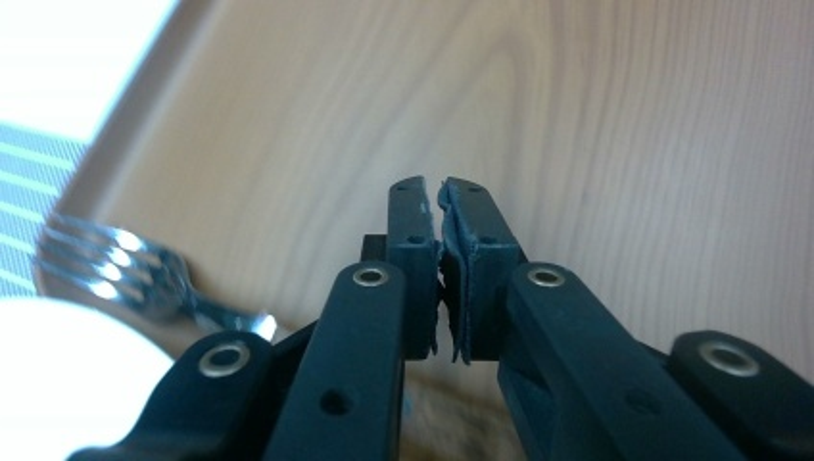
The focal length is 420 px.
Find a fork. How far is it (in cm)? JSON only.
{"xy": [118, 264], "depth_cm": 15.1}
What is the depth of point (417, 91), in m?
0.148
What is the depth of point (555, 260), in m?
0.117
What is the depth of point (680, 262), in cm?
10.9
